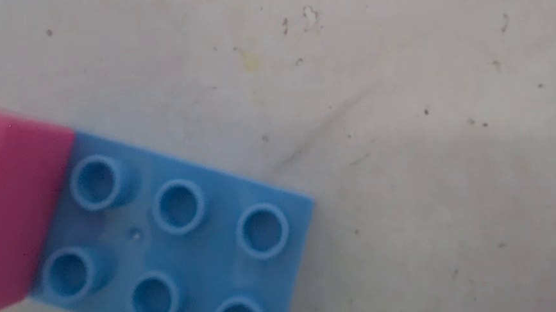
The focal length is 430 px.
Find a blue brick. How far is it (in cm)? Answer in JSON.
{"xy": [181, 272], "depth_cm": 8.1}
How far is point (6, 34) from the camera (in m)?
0.107
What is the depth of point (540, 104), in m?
0.104
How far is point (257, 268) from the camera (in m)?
0.082
